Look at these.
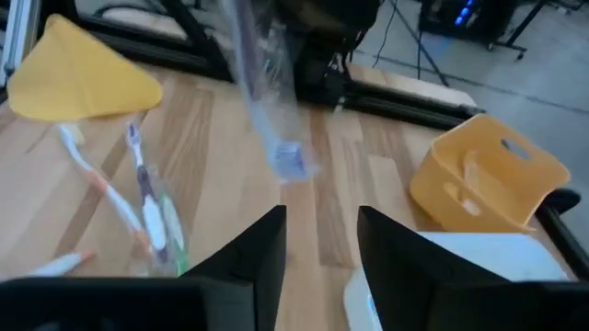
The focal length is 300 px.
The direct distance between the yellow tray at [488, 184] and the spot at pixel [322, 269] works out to 33 cm.
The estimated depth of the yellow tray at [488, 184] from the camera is 47 cm.
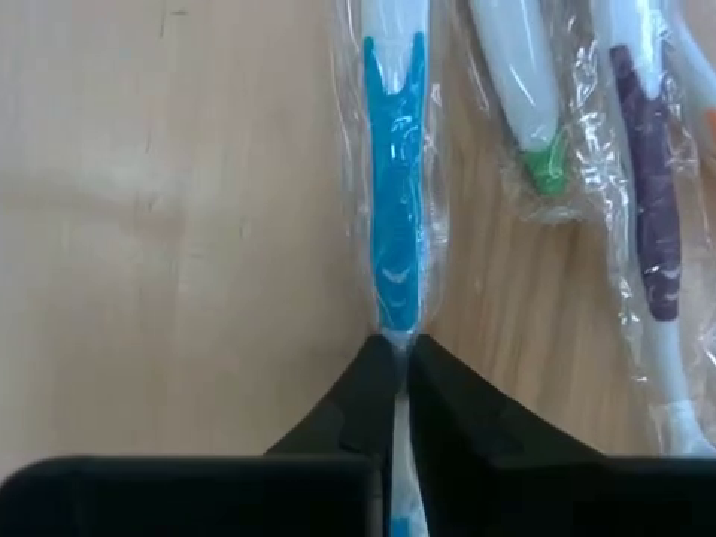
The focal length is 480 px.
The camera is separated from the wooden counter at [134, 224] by 10 cm.
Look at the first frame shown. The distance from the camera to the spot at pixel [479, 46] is 428 cm.
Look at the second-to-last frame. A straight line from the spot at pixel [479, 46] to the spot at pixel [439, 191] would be 497 cm long.
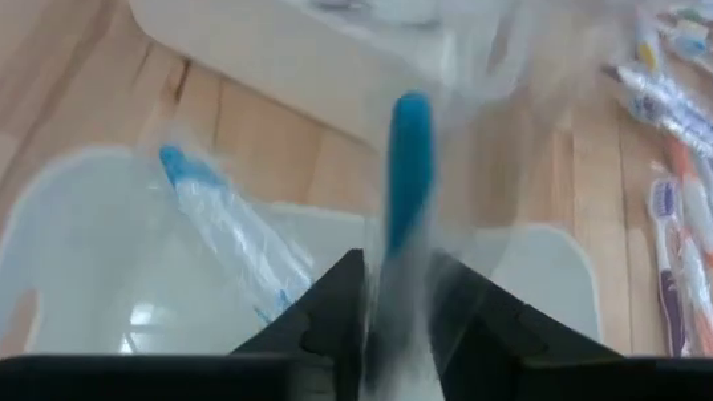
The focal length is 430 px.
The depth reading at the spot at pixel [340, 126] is 24 cm.
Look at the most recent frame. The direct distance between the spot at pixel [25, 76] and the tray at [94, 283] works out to 11 cm.
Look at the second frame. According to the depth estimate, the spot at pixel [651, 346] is 11 cm from the camera.
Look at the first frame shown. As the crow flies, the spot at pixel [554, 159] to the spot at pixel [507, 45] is 522 cm.
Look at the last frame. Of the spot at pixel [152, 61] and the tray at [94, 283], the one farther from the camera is the spot at pixel [152, 61].
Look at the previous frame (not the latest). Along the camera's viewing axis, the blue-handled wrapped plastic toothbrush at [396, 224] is 10 cm out.
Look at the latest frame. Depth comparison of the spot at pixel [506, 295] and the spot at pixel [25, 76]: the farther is the spot at pixel [25, 76].
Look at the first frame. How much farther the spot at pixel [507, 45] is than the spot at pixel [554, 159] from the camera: 401 cm.
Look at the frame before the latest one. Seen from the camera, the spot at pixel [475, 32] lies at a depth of 11 cm.
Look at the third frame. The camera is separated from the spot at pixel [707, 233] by 32 cm.
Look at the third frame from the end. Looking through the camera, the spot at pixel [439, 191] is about 36 cm away.
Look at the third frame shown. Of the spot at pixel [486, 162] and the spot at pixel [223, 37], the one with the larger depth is the spot at pixel [486, 162].
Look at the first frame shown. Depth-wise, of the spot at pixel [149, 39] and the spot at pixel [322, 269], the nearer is the spot at pixel [322, 269].
